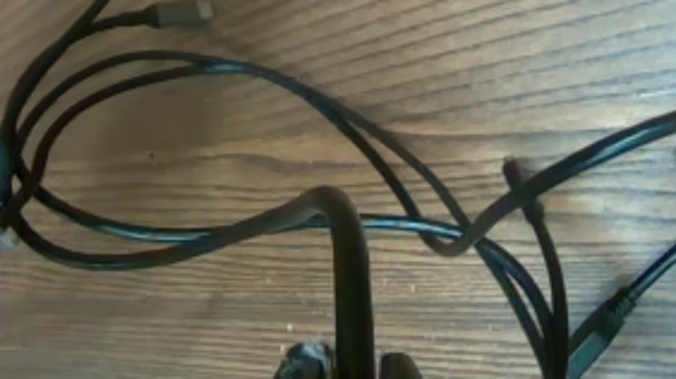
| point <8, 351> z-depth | 18.1 inches |
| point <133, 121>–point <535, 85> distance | 8.2 inches |
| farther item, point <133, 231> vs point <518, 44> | Point <133, 231> |
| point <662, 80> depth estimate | 10.5 inches |
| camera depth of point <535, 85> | 11.4 inches |
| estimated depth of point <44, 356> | 17.5 inches |
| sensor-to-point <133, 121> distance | 15.6 inches |
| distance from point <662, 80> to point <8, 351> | 15.0 inches |
